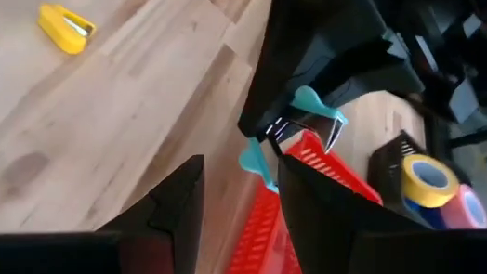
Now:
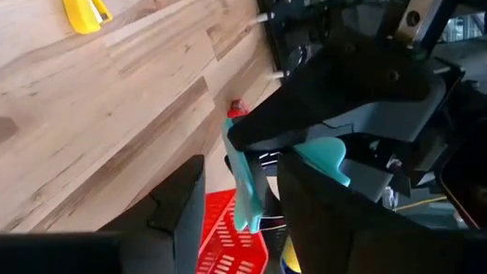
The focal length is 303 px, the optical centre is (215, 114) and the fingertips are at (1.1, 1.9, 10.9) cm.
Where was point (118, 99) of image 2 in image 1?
[139, 99]
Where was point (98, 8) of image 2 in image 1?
[79, 24]
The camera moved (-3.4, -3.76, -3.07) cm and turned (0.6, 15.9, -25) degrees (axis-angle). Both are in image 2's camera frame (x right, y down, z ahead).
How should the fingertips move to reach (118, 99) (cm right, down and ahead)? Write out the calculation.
Same point in image 1: (139, 99)
Lens distortion: small
With the camera's turn undone = (139, 99) rotated by (-0.6, -15.9, 25) degrees = (58, 47)
Shift in x = 58 - 118 = -60 px
Pixels from centre = 58 - 215 = -157 px
Depth = (focal length * move right - pixels from centre * move ahead) / shift = (303 * (-3.4) - (-157) * (-3.07)) / (-60) = (-1030.2 - 481.99) / (-60) = -1512.19 / (-60) = 25.2 cm
Right of the camera = (x - centre x) * depth / focal length = (118 - 215) * 25.2 / 303 = -8.1 cm
Down from the camera = (y - centre y) * depth / focal length = (99 - 114) * 25.2 / 303 = -1.2 cm
From the fingertips = (right, down, depth) - fingertips = (-8.1, -1.2, 25.2) - (1.1, 1.9, 10.9) = (-9.2, -3.1, 14.3) cm
Between the fingers? no
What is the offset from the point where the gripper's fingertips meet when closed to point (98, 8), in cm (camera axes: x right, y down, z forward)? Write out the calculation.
Same point in image 1: (79, 24)
Lens distortion: small
With the camera's turn undone = (79, 24) rotated by (-0.6, -15.9, 25) degrees = (28, -63)
Shift in y = -63 - 8 = -71 px
Pixels from centre = -63 - 114 = -177 px
Depth = (focal length * move down - pixels from centre * move ahead) / shift = (303 * (-3.76) - (-177) * (-3.07)) / (-71) = (-1139.28 - 543.39) / (-71) = -1682.67 / (-71) = 23.7 cm
Right of the camera = (x - centre x) * depth / focal length = (98 - 215) * 23.7 / 303 = -9.2 cm
Down from the camera = (y - centre y) * depth / focal length = (8 - 114) * 23.7 / 303 = -8.3 cm
From the fingertips = (right, down, depth) - fingertips = (-9.2, -8.3, 23.7) - (1.1, 1.9, 10.9) = (-10.3, -10.2, 12.8) cm
Between the fingers? no
